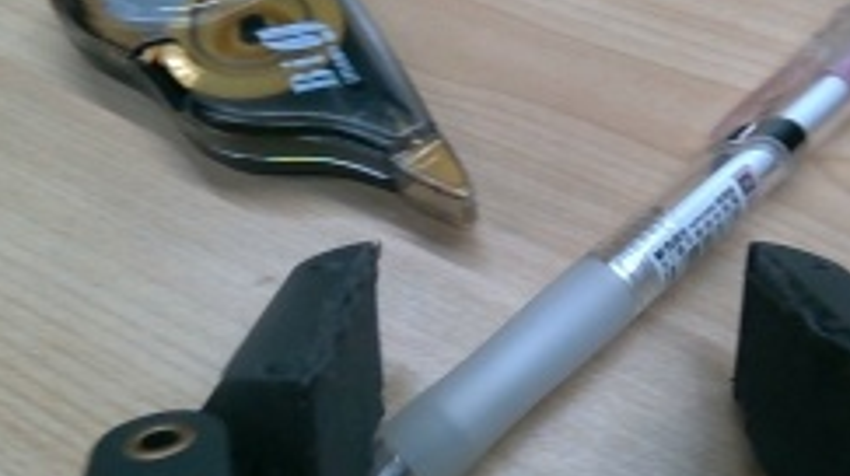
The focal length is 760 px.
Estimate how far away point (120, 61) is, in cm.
13.3
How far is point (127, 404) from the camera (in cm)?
10.8
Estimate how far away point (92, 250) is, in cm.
12.3
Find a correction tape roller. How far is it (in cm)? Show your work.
Location: (204, 1)
Edge pixels: (182, 129), (361, 7)
Size in pixels = √((361 − 182)² + (129 − 7)²) = 217 px
Physical size ≈ 3.8 cm
Depth = focal length × physical size / size in pixels = 760 × 3.8 / 217 = 13.3 cm
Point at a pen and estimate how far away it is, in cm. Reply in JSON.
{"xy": [456, 421], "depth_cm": 9.9}
